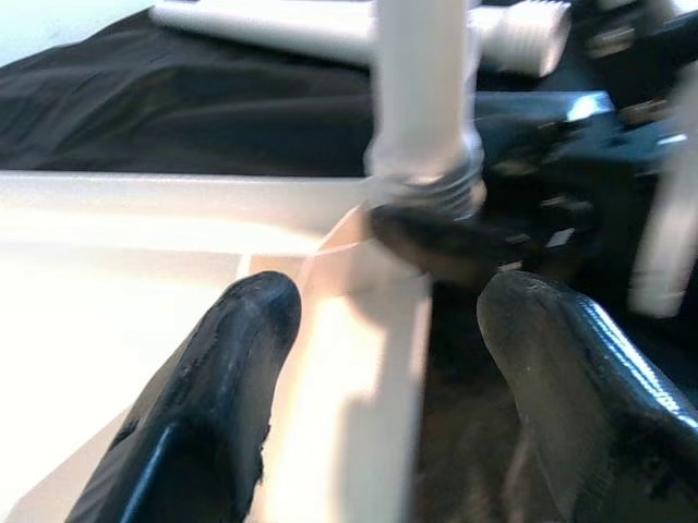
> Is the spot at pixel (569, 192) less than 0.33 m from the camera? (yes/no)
yes
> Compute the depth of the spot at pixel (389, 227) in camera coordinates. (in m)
I'd estimate 0.172 m.
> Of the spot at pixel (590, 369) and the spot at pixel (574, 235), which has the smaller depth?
The spot at pixel (590, 369) is closest.
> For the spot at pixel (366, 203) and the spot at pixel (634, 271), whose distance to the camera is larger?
The spot at pixel (366, 203) is deeper.
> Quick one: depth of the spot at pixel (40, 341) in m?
Somewhere near 0.201 m.
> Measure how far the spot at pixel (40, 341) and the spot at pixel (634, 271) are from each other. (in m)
That's roughly 0.242 m.
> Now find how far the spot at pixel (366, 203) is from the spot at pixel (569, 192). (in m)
Somewhere around 0.076 m.
